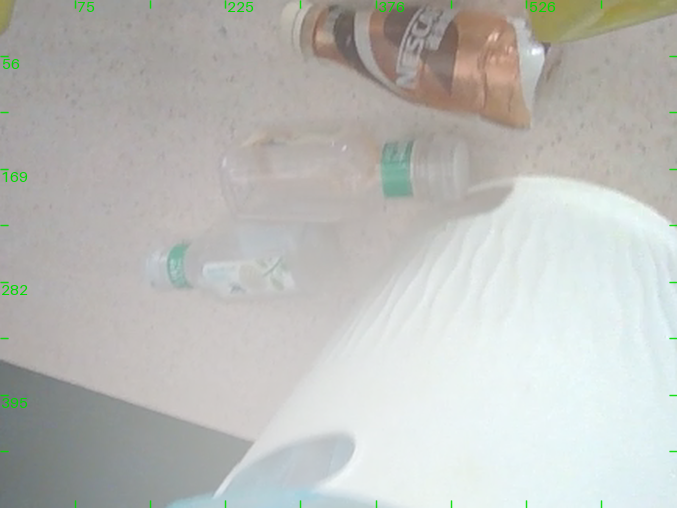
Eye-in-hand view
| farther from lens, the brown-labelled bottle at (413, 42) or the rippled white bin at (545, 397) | brown-labelled bottle |
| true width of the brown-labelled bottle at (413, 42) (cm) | 5.0 |
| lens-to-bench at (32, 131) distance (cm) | 55.9 |
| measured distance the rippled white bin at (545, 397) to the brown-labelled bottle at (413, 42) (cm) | 19.8 |
